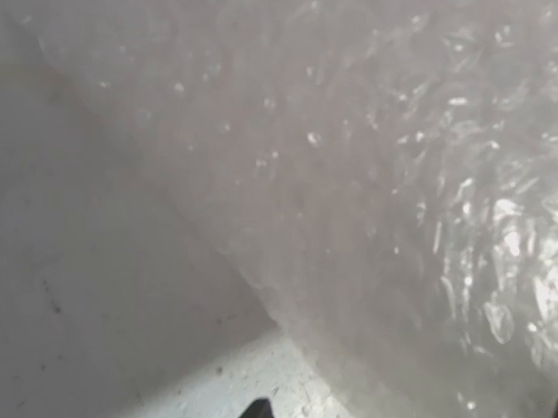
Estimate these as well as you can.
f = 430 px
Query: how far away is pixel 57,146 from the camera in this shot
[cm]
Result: about 12.1 cm
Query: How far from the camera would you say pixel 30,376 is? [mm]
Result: about 126 mm
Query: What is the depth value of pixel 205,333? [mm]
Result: about 137 mm
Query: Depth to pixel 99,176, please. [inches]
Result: about 4.9 in
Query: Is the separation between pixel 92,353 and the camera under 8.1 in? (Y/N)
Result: Y
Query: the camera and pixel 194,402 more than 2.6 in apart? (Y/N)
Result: Y
